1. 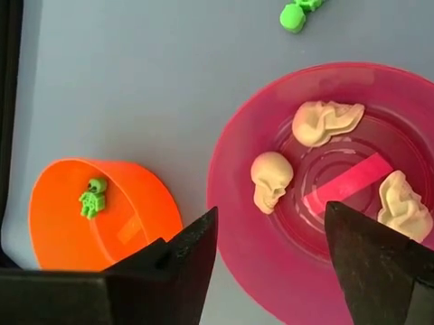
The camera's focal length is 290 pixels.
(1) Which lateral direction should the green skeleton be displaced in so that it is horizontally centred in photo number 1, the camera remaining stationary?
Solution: right
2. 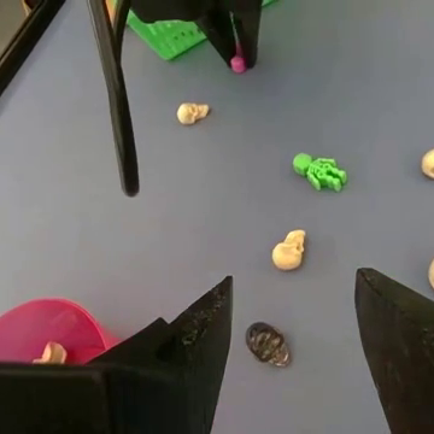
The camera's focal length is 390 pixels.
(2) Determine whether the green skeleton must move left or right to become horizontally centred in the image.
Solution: left
